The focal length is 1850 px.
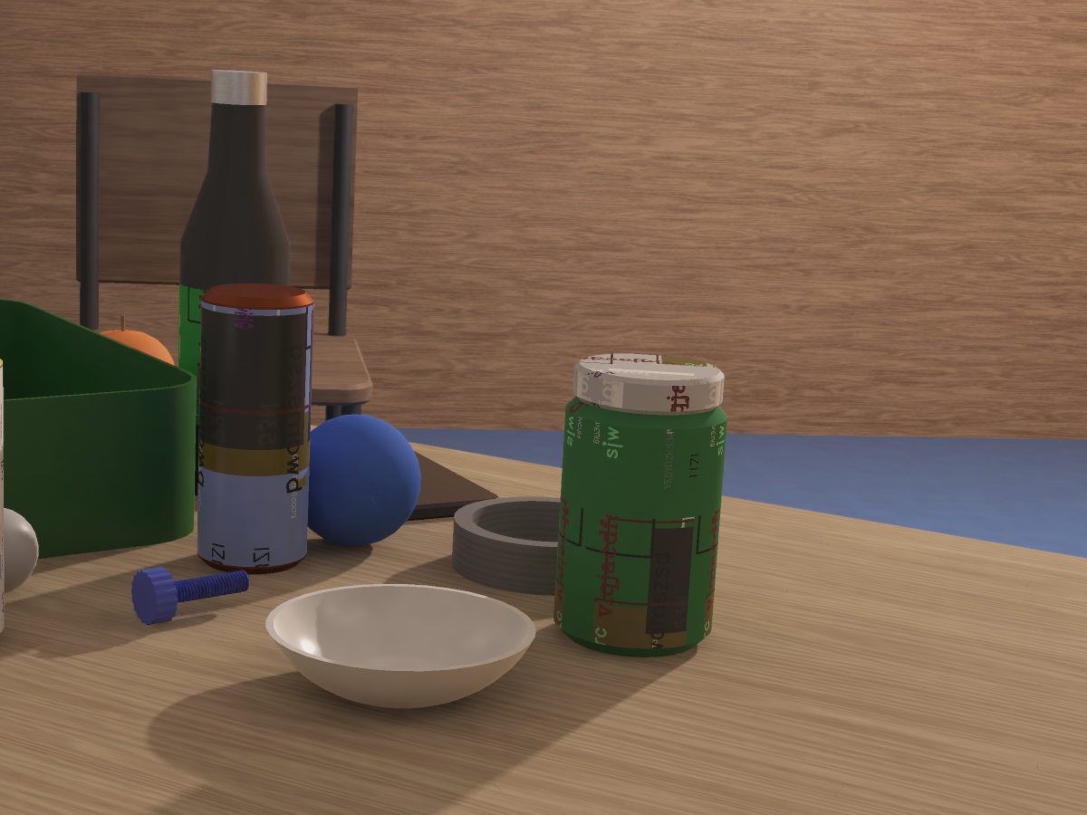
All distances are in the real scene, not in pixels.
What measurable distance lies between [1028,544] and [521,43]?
1.606m

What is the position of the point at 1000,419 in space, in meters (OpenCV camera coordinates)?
(1.143, 0.031, 4.637)

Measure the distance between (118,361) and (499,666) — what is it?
403 millimetres

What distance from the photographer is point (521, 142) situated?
4295 mm

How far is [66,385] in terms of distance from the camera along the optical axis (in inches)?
43.18

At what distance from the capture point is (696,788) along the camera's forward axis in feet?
2.188

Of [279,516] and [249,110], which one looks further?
[249,110]

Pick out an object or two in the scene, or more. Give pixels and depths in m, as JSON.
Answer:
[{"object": "bowl", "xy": [399, 642], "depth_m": 0.784}, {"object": "jar", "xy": [640, 503], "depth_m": 0.782}]

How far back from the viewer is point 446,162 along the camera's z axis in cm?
427.6

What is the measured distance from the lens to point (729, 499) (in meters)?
1.080

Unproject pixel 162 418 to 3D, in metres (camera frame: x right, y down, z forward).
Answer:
(-0.188, 0.006, 0.918)

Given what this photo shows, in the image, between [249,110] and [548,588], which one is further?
[249,110]

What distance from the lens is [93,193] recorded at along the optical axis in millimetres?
2802

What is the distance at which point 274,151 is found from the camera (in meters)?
2.844

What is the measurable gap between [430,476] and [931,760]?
42.5cm

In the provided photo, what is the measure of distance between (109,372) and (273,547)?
0.700ft

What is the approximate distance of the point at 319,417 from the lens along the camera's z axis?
14.284 feet

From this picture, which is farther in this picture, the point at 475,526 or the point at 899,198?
the point at 899,198
